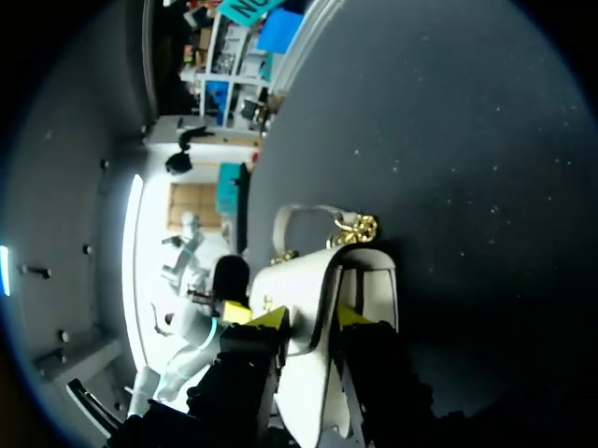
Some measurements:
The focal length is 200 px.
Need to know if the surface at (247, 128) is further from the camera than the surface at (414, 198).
Yes.
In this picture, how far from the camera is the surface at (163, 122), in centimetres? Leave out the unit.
265
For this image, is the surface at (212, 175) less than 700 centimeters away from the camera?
Yes.
